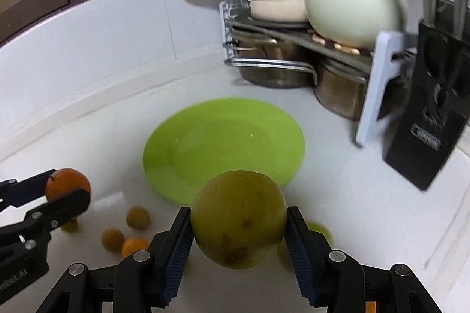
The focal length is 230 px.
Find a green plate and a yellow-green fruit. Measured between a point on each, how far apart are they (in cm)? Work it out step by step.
Green plate: at (213, 137), depth ≈ 34.0 cm
Yellow-green fruit: at (240, 210), depth ≈ 9.4 cm
Gap across the image ≈ 5.7 cm
Depth gap = 34.0 - 9.4 = 24.6 cm
Straight-line distance = sqrt(gap across the image^2 + depth gap^2) = sqrt(5.7^2 + 24.6^2) = 25.3 cm
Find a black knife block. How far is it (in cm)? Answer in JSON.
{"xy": [427, 111], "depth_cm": 20.2}
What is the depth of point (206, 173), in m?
0.287
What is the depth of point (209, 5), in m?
0.463
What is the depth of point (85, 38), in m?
0.368
